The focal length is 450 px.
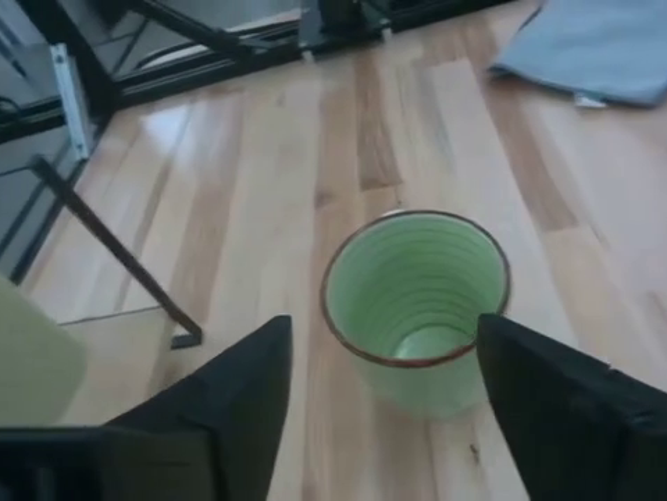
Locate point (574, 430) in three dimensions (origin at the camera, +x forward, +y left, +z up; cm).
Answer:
(6.8, -3.7, -2.8)

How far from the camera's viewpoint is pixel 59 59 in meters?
0.603

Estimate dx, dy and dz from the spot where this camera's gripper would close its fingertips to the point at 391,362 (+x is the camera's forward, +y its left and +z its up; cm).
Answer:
(7.6, -1.1, -2.7)

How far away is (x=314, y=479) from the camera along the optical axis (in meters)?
0.266

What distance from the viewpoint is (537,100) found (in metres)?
0.425

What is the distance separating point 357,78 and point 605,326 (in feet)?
1.288

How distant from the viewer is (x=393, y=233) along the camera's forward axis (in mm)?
240

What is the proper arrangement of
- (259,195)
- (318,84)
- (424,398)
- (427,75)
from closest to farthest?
1. (424,398)
2. (259,195)
3. (427,75)
4. (318,84)

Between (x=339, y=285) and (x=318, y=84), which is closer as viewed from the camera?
(x=339, y=285)

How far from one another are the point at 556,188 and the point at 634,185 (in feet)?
0.175

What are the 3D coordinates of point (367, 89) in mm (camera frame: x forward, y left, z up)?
(519, -39, 184)

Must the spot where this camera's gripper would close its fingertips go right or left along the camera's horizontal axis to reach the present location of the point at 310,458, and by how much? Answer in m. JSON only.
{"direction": "left", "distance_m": 0.026}

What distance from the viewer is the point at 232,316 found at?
364 millimetres

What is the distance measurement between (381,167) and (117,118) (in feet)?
1.467

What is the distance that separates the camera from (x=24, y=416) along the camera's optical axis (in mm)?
268

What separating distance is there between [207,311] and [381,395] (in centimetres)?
16.6

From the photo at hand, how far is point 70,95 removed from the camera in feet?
1.988

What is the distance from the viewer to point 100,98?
65.9 cm

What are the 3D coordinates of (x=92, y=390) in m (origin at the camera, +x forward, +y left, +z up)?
(0.293, 0.156, -0.090)

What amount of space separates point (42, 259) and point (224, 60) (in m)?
0.353

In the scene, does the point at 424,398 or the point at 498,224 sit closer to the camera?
the point at 424,398

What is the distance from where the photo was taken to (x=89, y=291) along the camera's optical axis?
1.425 feet

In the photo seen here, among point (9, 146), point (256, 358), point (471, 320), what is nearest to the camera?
point (256, 358)

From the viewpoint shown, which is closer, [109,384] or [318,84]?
[109,384]

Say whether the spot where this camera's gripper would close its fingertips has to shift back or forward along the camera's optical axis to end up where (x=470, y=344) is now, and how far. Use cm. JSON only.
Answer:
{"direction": "forward", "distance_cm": 7.2}

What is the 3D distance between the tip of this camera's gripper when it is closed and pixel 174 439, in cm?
6.6

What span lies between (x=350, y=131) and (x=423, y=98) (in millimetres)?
85
